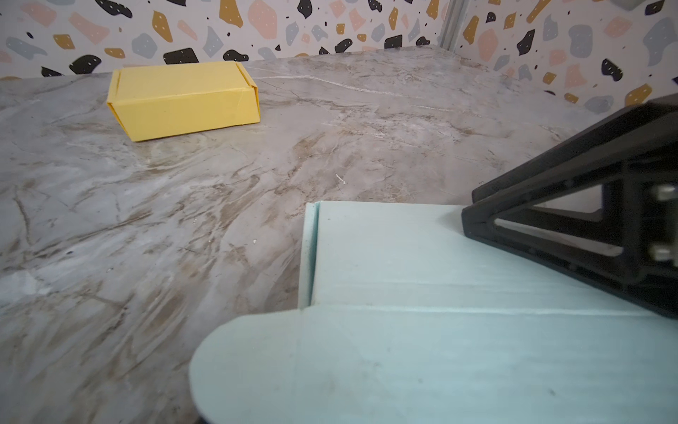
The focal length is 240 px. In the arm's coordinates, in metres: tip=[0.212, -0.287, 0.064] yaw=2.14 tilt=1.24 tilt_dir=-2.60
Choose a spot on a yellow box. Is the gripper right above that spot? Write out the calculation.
Yellow box: at (166, 100)
Where the gripper would land: (324, 394)
Error right in the picture ≈ -0.183 m
Error up in the picture ≈ 0.248 m
Picture right, in the arm's axes = (cos(yaw), sin(yaw)) = (cos(2.14), sin(2.14)) = (-0.539, 0.842)
Picture up, in the arm's axes = (-sin(yaw), cos(yaw)) = (-0.842, -0.539)
Move = error right · picture right + error up · picture up = -0.183 · (-0.539, 0.842) + 0.248 · (-0.842, -0.539) = (-0.110, -0.288) m
Goal = tip + move = (0.212, -0.287) + (-0.110, -0.288) = (0.102, -0.575) m
Distance to move = √((-0.110)² + (-0.288)²) = 0.308 m
Lined up (within 0.02 m)? 0.308 ≥ 0.02, so no
